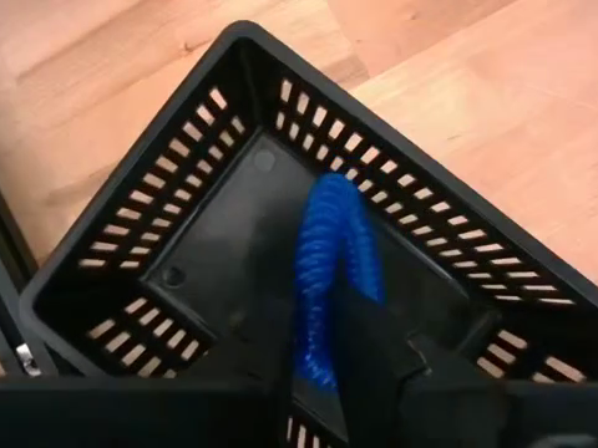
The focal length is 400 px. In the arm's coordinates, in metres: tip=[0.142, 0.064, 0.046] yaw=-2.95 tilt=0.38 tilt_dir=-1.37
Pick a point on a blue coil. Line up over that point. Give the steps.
Blue coil: at (335, 235)
Where the gripper would land: (297, 277)
Error right in the picture ~ 0.009 m
Error up in the picture ~ 0.017 m
Picture right, in the arm's axes = (cos(yaw), sin(yaw)) = (cos(-2.95), sin(-2.95)) = (-0.982, -0.190)
Picture up, in the arm's axes = (-sin(yaw), cos(yaw)) = (0.190, -0.982)
Move = error right * picture right + error up * picture up = 0.009 * (-0.982, -0.190) + 0.017 * (0.190, -0.982) = (-0.006, -0.018) m
Target = tip + move = (0.142, 0.064) + (-0.006, -0.018) = (0.136, 0.046) m
Length of the move = sqrt((-0.006)**2 + (-0.018)**2) = 0.019 m
Lined up before the move (within 0.02 m)? 0.019 < 0.02, so yes
